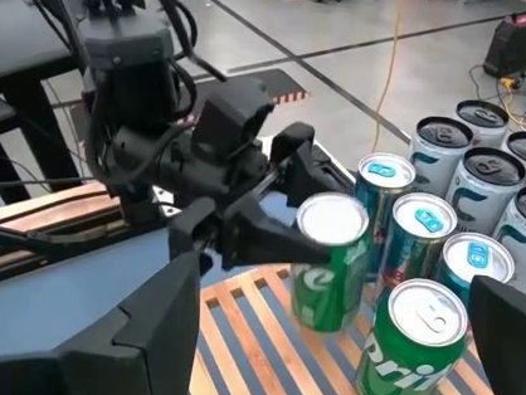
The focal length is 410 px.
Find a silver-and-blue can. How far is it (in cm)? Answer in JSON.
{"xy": [423, 215], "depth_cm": 33.1}
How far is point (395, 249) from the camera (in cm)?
34.1
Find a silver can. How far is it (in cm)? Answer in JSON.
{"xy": [443, 135], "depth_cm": 38.3}
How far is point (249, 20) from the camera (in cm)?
379.6
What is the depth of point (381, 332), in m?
0.280
